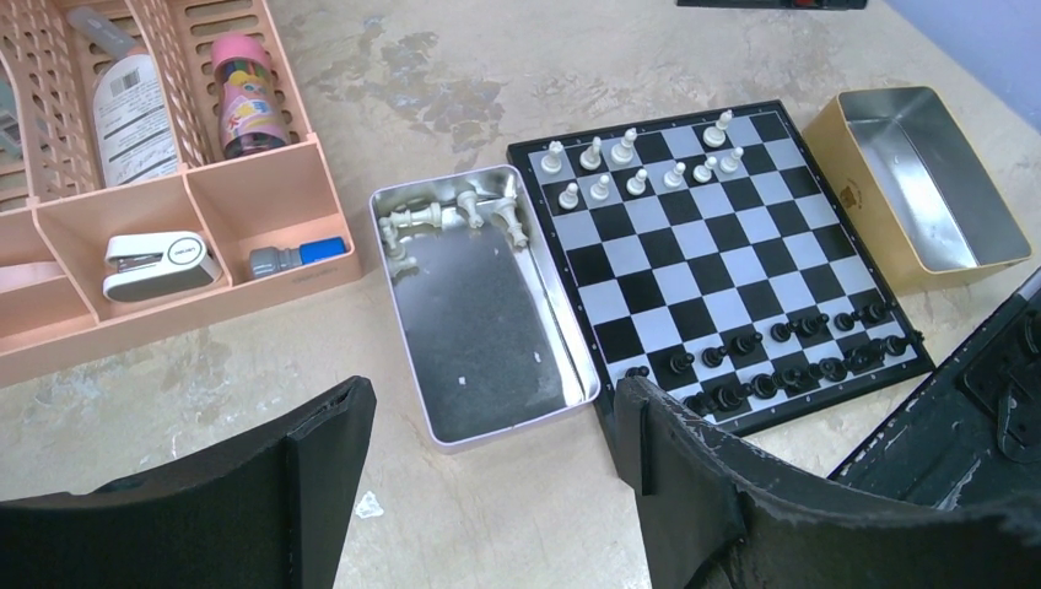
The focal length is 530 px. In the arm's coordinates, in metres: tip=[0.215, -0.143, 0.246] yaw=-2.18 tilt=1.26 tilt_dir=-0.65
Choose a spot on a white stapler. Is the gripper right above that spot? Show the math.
White stapler: pixel (163, 263)
Where the gripper would land: (476, 477)
Gap right in the picture ≈ -0.207 m
Gap up in the picture ≈ 0.122 m
Picture right, in the arm's axes = (cos(yaw), sin(yaw)) = (cos(-2.18), sin(-2.18)) = (-0.572, -0.820)
Picture up, in the arm's axes = (-sin(yaw), cos(yaw)) = (0.820, -0.572)
Move = gap right * picture right + gap up * picture up = -0.207 * (-0.572, -0.820) + 0.122 * (0.820, -0.572) = (0.218, 0.100) m
New position = tip + move = (0.215, -0.143) + (0.218, 0.100) = (0.433, -0.043) m
Length of the move = sqrt(0.218^2 + 0.100^2) = 0.240 m
Lined up (within 0.02 m)? 0.240 >= 0.02, so no
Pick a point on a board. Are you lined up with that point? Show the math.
Board: pixel (728, 257)
Where the gripper would land: (476, 477)
Gap right in the picture ≈ 0.201 m
Gap up in the picture ≈ 0.175 m
Picture right, in the arm's axes = (cos(yaw), sin(yaw)) = (cos(-2.18), sin(-2.18)) = (-0.572, -0.820)
Picture up, in the arm's axes = (-sin(yaw), cos(yaw)) = (0.820, -0.572)
Move = gap right * picture right + gap up * picture up = 0.201 * (-0.572, -0.820) + 0.175 * (0.820, -0.572) = (0.029, -0.265) m
New position = tip + move = (0.215, -0.143) + (0.029, -0.265) = (0.244, -0.408) m
Length of the move = sqrt(0.029^2 + (-0.265)^2) = 0.267 m
Lined up (within 0.02 m)? 0.267 >= 0.02, so no
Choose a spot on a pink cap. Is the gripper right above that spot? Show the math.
Pink cap: pixel (236, 46)
Where the gripper would land: (476, 477)
Gap right in the picture ≈ -0.205 m
Gap up in the picture ≈ 0.319 m
Picture right, in the arm's axes = (cos(yaw), sin(yaw)) = (cos(-2.18), sin(-2.18)) = (-0.572, -0.820)
Picture up, in the arm's axes = (-sin(yaw), cos(yaw)) = (0.820, -0.572)
Move = gap right * picture right + gap up * picture up = -0.205 * (-0.572, -0.820) + 0.319 * (0.820, -0.572) = (0.379, -0.014) m
New position = tip + move = (0.215, -0.143) + (0.379, -0.014) = (0.594, -0.157) m
Length of the move = sqrt(0.379^2 + (-0.014)^2) = 0.379 m
Lined up (within 0.02 m)? 0.379 >= 0.02, so no
